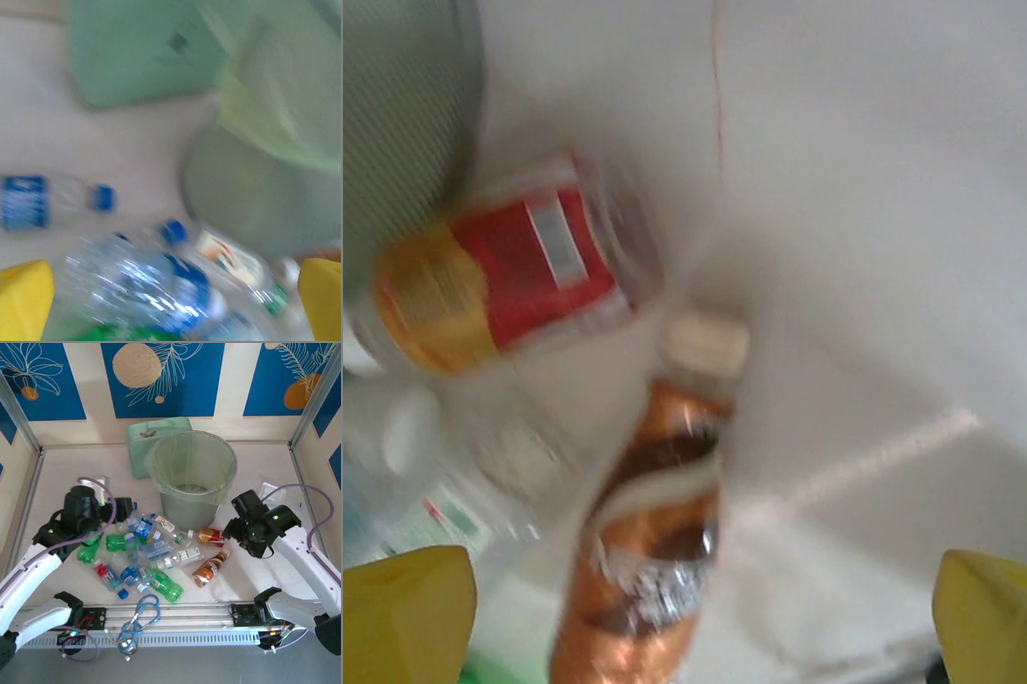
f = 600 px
the orange-brown bottle at (647, 561) lateral side relative to the gripper	left
the red-labelled bottle at (503, 268) lateral side relative to the gripper	left
the orange-brown bottle at (647, 561) approach-axis distance ahead of gripper	3.5 inches
approach-axis distance from fingertips to the red-labelled bottle at (503, 268)	4.6 inches
Wrist-cam up/down from the gripper axis toward the red-labelled bottle at (503, 268)	up
